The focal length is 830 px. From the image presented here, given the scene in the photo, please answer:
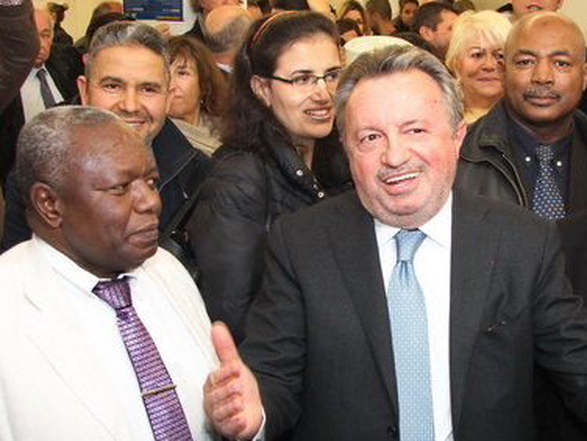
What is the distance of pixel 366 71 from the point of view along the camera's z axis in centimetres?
196

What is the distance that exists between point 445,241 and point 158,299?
27.7 inches

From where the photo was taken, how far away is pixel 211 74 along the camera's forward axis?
4180 mm

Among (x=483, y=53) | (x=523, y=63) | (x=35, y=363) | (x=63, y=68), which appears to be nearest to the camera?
(x=35, y=363)

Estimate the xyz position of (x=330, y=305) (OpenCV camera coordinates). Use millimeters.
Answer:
(85, 195, 1891)

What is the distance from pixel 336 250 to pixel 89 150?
586mm

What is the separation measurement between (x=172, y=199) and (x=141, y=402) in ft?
3.69

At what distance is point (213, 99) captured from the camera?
13.9 feet

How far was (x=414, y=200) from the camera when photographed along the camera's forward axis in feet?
6.14

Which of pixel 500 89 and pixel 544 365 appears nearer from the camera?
pixel 544 365

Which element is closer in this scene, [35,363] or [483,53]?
[35,363]

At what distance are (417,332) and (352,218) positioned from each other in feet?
1.04

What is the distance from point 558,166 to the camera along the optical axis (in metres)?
2.95

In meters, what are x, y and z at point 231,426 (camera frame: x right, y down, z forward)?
(-0.12, 0.41, 1.67)

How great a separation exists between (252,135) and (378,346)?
38.8 inches

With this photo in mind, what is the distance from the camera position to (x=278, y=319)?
193cm

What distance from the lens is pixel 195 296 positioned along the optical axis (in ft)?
7.14

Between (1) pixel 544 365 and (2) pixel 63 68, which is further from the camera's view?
(2) pixel 63 68

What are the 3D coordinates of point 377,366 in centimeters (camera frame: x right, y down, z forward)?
(19, 33, 185)

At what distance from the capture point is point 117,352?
191cm

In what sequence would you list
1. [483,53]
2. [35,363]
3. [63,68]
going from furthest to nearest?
[63,68] → [483,53] → [35,363]

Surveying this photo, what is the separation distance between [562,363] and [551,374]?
7 cm

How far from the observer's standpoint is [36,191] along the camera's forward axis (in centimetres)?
192
